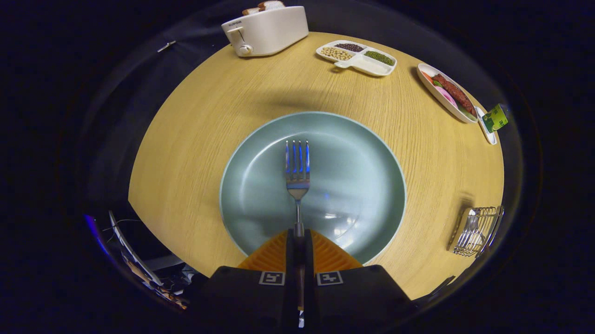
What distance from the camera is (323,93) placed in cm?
20.5

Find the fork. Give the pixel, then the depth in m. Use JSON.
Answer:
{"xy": [297, 174], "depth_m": 0.158}

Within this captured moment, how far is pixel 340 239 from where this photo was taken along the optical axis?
0.513 feet

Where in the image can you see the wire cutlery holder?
(476, 229)

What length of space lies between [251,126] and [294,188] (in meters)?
0.126

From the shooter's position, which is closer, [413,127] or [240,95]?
[413,127]

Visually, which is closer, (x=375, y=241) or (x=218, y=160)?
(x=375, y=241)

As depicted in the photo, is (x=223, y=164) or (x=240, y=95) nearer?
(x=223, y=164)

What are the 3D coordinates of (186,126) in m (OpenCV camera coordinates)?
(-0.221, -0.103, 0.220)

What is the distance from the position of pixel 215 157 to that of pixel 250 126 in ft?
0.243

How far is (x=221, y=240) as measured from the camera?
0.176m

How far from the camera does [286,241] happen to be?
0.114 metres

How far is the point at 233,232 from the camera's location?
154 millimetres

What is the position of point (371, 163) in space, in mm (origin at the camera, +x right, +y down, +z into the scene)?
(84, -13, 167)

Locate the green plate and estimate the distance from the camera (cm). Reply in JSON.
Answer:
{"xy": [362, 138], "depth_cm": 16.6}

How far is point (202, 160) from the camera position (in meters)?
0.201

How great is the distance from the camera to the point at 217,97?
22.7cm

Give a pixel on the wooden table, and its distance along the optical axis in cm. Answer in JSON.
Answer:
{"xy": [195, 138], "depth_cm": 21.1}

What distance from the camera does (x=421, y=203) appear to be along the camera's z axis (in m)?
0.158

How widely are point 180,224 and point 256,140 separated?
0.214m

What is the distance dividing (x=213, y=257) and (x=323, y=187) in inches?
8.25
